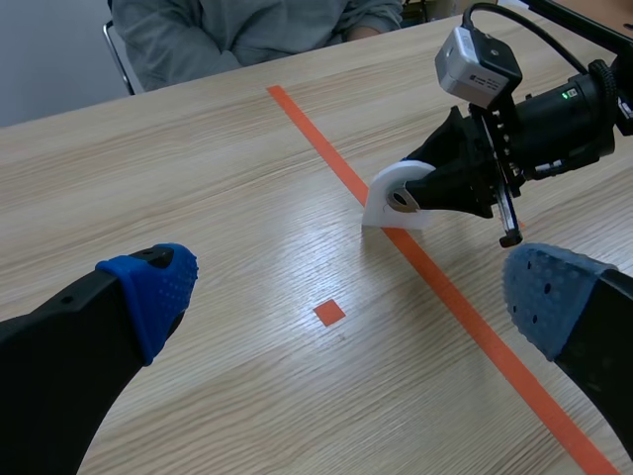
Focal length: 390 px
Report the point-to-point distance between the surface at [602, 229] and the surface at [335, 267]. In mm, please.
263 millimetres.
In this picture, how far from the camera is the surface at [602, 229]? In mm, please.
371 millimetres.
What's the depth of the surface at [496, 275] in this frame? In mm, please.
339 millimetres.
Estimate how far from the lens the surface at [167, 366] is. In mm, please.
288 millimetres.
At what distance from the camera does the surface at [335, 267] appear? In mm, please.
340 millimetres.
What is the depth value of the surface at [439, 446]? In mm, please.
263 millimetres.
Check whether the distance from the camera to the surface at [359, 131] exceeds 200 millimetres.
Yes.
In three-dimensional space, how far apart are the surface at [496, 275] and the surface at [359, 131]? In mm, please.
216 millimetres.
